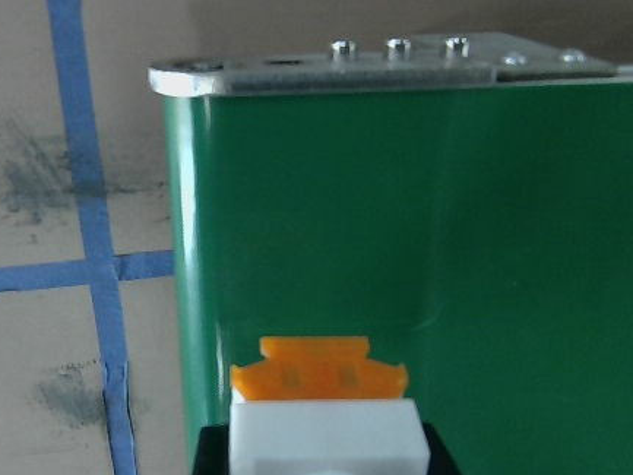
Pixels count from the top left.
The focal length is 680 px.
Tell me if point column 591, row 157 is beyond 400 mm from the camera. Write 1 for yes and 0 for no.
0

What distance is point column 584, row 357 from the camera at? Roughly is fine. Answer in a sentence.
The camera is separated from point column 584, row 357 by 206 mm.

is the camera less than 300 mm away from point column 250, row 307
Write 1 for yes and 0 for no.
1

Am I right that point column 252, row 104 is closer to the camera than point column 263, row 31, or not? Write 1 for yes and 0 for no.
1

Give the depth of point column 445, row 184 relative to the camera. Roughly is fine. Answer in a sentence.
Measured from the camera, point column 445, row 184 is 177 mm away.

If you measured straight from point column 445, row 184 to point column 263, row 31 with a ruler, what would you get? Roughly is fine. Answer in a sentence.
The Euclidean distance from point column 445, row 184 to point column 263, row 31 measures 86 mm.

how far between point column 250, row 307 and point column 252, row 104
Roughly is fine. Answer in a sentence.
The direct distance between point column 250, row 307 and point column 252, row 104 works out to 54 mm.

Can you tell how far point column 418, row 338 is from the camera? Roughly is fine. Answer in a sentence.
The image puts point column 418, row 338 at a depth of 192 mm.

